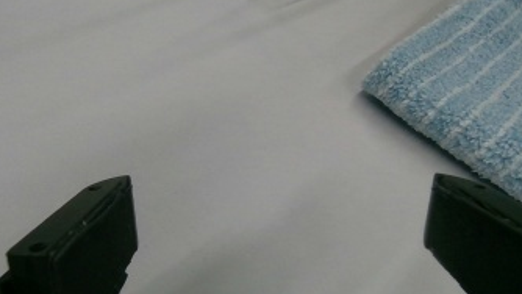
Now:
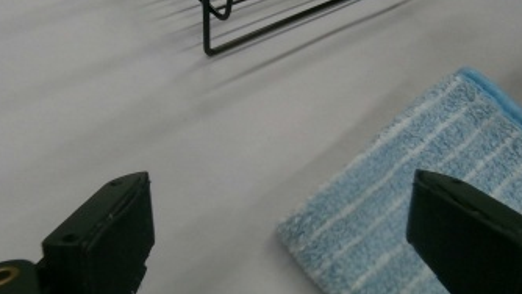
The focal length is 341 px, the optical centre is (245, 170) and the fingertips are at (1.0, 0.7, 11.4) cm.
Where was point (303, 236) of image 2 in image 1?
[391, 77]
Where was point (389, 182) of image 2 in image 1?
[451, 46]
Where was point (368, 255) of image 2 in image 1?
[444, 87]
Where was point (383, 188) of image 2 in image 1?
[447, 49]
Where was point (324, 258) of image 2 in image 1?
[410, 89]
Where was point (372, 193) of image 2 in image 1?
[439, 50]
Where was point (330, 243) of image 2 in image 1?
[413, 78]
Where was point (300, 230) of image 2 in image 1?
[387, 72]
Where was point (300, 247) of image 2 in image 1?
[389, 86]
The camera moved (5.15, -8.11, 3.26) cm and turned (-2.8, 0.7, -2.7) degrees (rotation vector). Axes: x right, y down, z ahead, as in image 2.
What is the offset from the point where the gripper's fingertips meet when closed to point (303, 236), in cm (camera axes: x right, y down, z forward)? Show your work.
Match in image 1: (391, 77)
Lens distortion: small
Corrected for the turn = (391, 77) rotated by (2.8, -0.7, 2.7) degrees = (393, 66)
Shift in y = 66 - 236 = -170 px
Pixels from centre = 66 - 170 = -104 px
Depth = (focal length * move down - pixels from centre * move ahead) / shift = (341 * (-8.11) - (-104) * 3.26) / (-170) = (-2765.51 - (-339.04)) / (-170) = -2426.47 / (-170) = 14.3 cm
Right of the camera = (x - centre x) * depth / focal length = (303 - 245) * 14.3 / 341 = 2.4 cm
Down from the camera = (y - centre y) * depth / focal length = (236 - 170) * 14.3 / 341 = 2.8 cm
From the fingertips = (right, down, depth) - fingertips = (2.4, 2.8, 14.3) - (1.0, 0.7, 11.4) = (1.4, 2.1, 2.9) cm
Would closing now pinch that exact spot? no
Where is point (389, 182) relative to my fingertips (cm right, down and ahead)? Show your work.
Match in image 1: (451, 46)
Lens distortion: small
Corrected for the turn = (451, 46) rotated by (2.8, -0.7, 2.7) degrees = (455, 38)
Shift in y = 38 - 182 = -144 px
Pixels from centre = 38 - 170 = -132 px
Depth = (focal length * move down - pixels from centre * move ahead) / shift = (341 * (-8.11) - (-132) * 3.26) / (-144) = (-2765.51 - (-430.32)) / (-144) = -2335.19 / (-144) = 16.2 cm
Right of the camera = (x - centre x) * depth / focal length = (389 - 245) * 16.2 / 341 = 6.8 cm
Down from the camera = (y - centre y) * depth / focal length = (182 - 170) * 16.2 / 341 = 0.6 cm
From the fingertips = (right, down, depth) - fingertips = (6.8, 0.6, 16.2) - (1.0, 0.7, 11.4) = (5.8, -0.1, 4.8) cm
Would closing now pinch that exact spot? no
